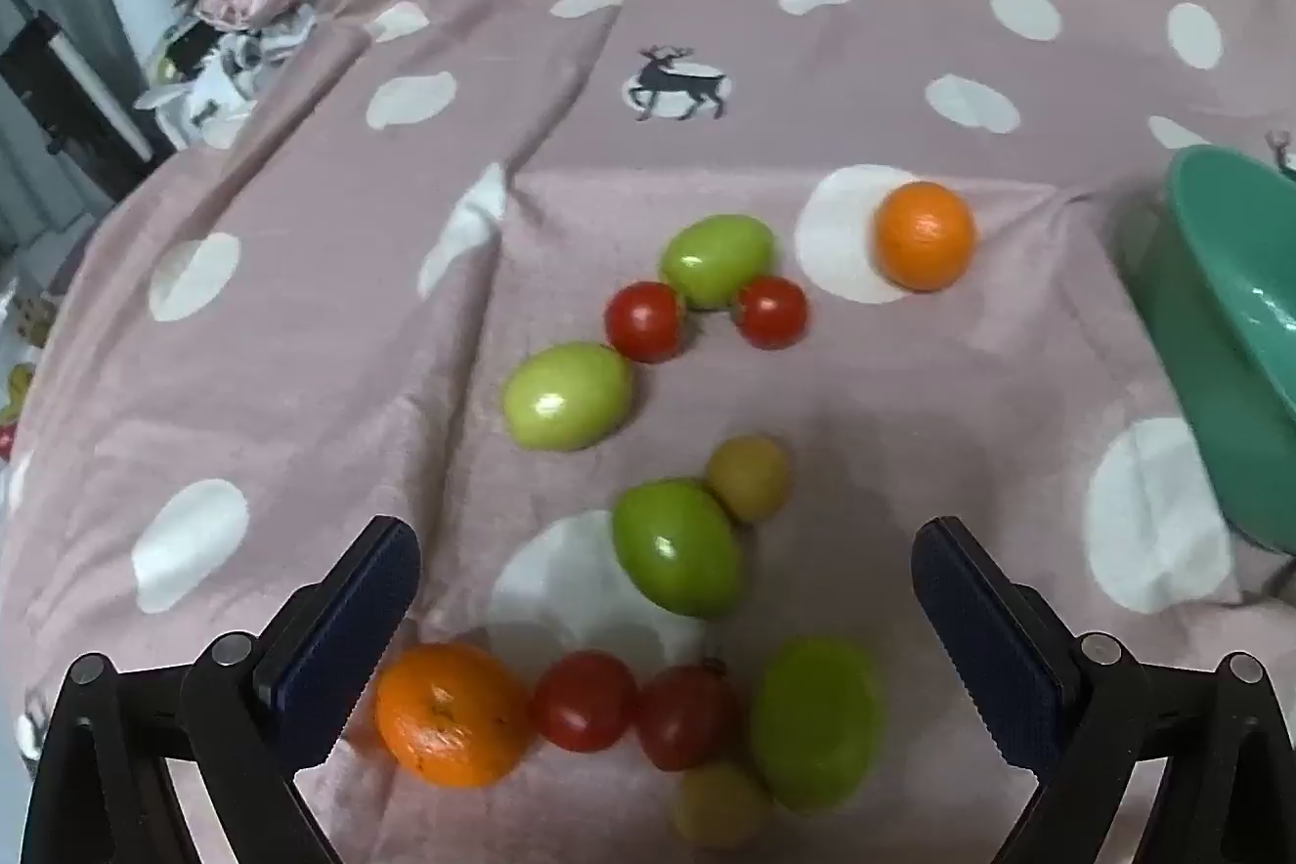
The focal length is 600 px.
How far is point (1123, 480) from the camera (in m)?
0.164
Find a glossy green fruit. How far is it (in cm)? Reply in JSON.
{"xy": [724, 250], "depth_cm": 23.2}
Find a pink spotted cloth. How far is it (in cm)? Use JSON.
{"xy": [284, 347], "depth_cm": 24.8}
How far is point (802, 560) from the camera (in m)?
0.183
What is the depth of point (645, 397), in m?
0.226
